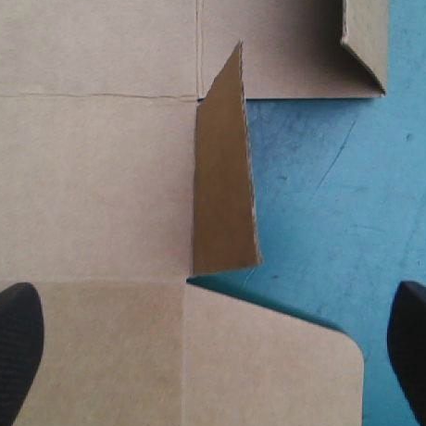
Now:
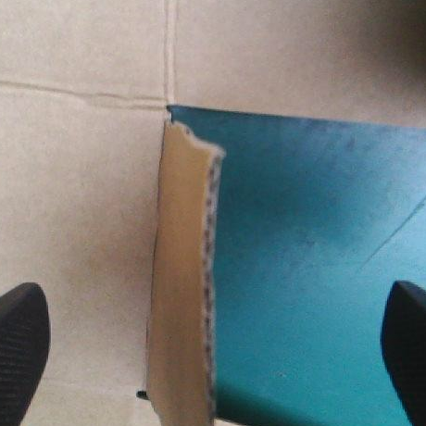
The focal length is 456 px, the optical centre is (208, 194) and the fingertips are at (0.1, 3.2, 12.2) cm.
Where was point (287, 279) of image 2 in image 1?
[274, 204]
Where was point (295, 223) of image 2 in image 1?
[274, 166]
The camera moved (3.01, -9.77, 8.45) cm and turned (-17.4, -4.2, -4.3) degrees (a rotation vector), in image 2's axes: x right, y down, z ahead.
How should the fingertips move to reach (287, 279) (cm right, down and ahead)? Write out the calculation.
Same point in image 1: (274, 204)
Lens distortion: small
Without the rotation = (274, 204) rotated by (17.4, 4.2, 4.3) degrees = (317, 68)
Parallax in y = 68 - 279 = -211 px
Pixels from centre = 68 - 194 = -126 px
Depth = (focal length × move down - pixels from centre × move ahead) / parallax = (456 × (-9.77) - (-126) × 8.45) / (-211) = (-4455.12 - (-1064.7)) / (-211) = -3390.42 / (-211) = 16.1 cm
Right of the camera = (x - centre x) × depth / focal length = (287 - 208) × 16.1 / 456 = 2.8 cm
Down from the camera = (y - centre y) × depth / focal length = (279 - 194) × 16.1 / 456 = 3.0 cm
From the fingertips = (right, down, depth) - fingertips = (2.8, 3.0, 16.1) - (0.1, 3.2, 12.2) = (2.7, -0.2, 3.9) cm
Between the fingers? no
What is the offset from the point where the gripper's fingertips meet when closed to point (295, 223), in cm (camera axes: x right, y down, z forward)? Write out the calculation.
Same point in image 1: (274, 166)
Lens distortion: small
Without the rotation = (274, 166) rotated by (17.4, 4.2, 4.3) degrees = (322, 25)
Parallax in y = 25 - 223 = -198 px
Pixels from centre = 25 - 194 = -169 px
Depth = (focal length × move down - pixels from centre × move ahead) / parallax = (456 × (-9.77) - (-169) × 8.45) / (-198) = (-4455.12 - (-1428.05)) / (-198) = -3027.07 / (-198) = 15.3 cm
Right of the camera = (x - centre x) × depth / focal length = (295 - 208) × 15.3 / 456 = 2.9 cm
Down from the camera = (y - centre y) × depth / focal length = (223 - 194) × 15.3 / 456 = 1.0 cm
From the fingertips = (right, down, depth) - fingertips = (2.9, 1.0, 15.3) - (0.1, 3.2, 12.2) = (2.8, -2.2, 3.1) cm
Between the fingers? no
